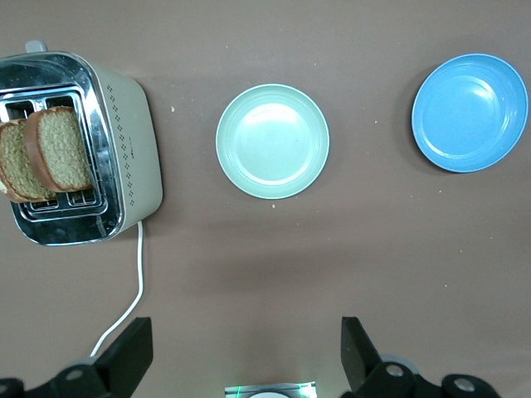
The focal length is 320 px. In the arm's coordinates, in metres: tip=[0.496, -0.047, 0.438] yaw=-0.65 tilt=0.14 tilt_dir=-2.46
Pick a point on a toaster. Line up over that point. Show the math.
Toaster: at (39, 79)
Where the gripper would land: (270, 184)
Error right in the image ≈ -0.277 m
Error up in the image ≈ 0.165 m
Image right, in the arm's axes = (cos(yaw), sin(yaw)) = (cos(-0.65), sin(-0.65)) = (0.796, -0.605)
Image up, in the arm's axes = (-sin(yaw), cos(yaw)) = (0.605, 0.796)
Move = error right × image right + error up × image up = -0.277 × (0.796, -0.605) + 0.165 × (0.605, 0.796) = (-0.121, 0.299) m
New position = tip + move = (0.496, -0.047) + (-0.121, 0.299) = (0.375, 0.252) m
Length of the move = √((-0.121)² + 0.299²) = 0.323 m
Lined up before the move (within 0.02 m)? 0.323 ≥ 0.02, so no
